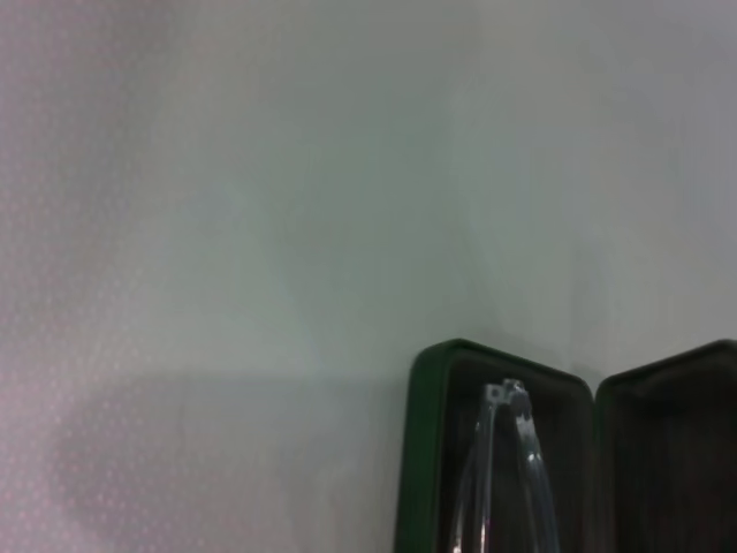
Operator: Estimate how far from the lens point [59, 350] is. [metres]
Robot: Roughly 0.15m
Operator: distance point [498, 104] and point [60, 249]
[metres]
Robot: Roughly 0.16m
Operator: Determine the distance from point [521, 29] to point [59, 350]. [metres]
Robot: Roughly 0.20m
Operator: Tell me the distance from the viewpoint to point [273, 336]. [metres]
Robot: Roughly 0.18m
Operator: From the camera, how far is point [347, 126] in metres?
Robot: Roughly 0.21m
